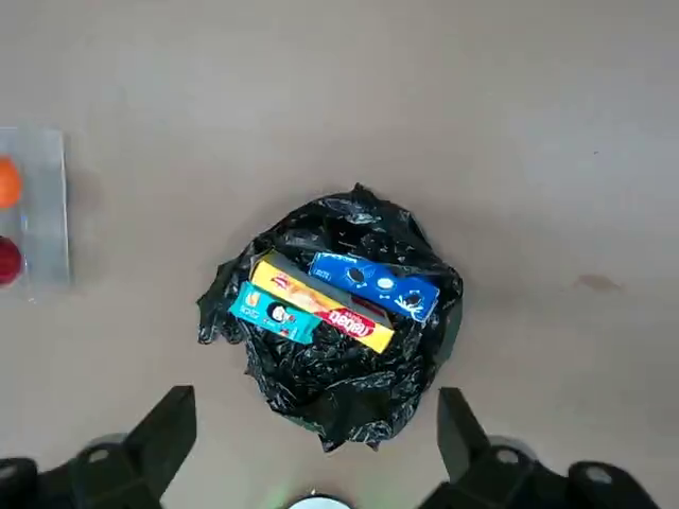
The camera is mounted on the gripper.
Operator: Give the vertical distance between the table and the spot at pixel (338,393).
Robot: ~30 mm
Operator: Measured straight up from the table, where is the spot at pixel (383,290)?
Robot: ~62 mm
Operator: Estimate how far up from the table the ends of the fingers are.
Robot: ~456 mm
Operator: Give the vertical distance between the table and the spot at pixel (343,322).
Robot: ~95 mm
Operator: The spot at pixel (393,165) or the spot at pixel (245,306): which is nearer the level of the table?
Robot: the spot at pixel (393,165)
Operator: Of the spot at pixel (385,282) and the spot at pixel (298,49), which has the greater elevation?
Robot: the spot at pixel (385,282)
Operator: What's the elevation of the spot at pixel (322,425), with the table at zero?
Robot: ~68 mm
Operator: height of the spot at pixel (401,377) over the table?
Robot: ~33 mm
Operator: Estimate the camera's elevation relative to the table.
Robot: ~594 mm
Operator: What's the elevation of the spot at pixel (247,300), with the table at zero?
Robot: ~37 mm
